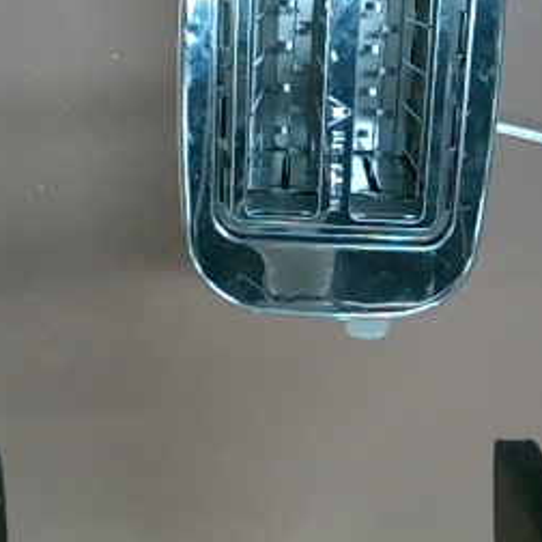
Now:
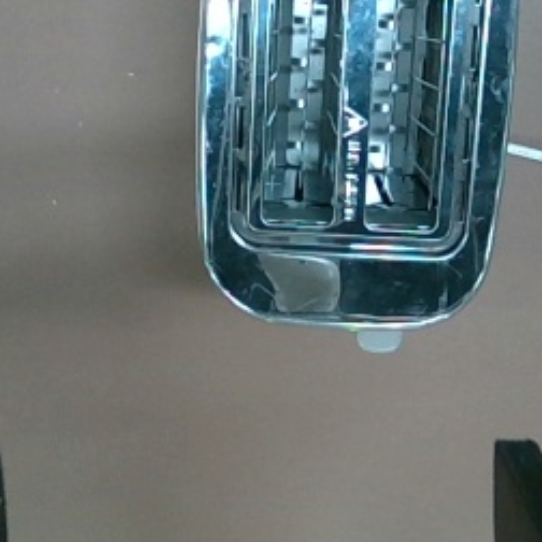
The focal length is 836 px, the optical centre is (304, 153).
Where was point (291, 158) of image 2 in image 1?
[278, 140]
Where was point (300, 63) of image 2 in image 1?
[285, 46]
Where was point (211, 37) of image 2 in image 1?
[191, 26]
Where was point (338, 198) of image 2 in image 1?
[324, 188]
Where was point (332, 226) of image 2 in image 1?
[317, 217]
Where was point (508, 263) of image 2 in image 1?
[499, 243]
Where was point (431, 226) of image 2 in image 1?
[418, 216]
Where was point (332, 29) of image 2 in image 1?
[318, 11]
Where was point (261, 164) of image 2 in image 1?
[245, 152]
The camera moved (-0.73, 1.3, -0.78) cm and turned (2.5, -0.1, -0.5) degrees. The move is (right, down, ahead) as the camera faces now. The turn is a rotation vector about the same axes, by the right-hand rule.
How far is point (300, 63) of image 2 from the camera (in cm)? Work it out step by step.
In image 1: (285, 46)
Lens distortion: small
With the camera's turn undone = (285, 46) rotated by (-2.5, 0.1, 0.5) degrees = (287, 83)
Disparity in y = 83 - 63 = 20 px
Pixels from centre = 83 - 153 = -70 px
Depth = (focal length * move down - pixels from centre * move ahead) / disparity = (836 * 1.3 - (-70) * (-0.78)) / 20 = (1086.8 - 54.6) / 20 = 1032.2 / 20 = 51.6 cm
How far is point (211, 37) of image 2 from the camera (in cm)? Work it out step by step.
In image 1: (191, 26)
Lens distortion: small
With the camera's turn undone = (191, 26) rotated by (-2.5, 0.1, 0.5) degrees = (194, 62)
Disparity in y = 62 - 37 = 25 px
Pixels from centre = 62 - 153 = -91 px
Depth = (focal length * move down - pixels from centre * move ahead) / disparity = (836 * 1.3 - (-91) * (-0.78)) / 25 = (1086.8 - 70.98) / 25 = 1015.82 / 25 = 40.6 cm
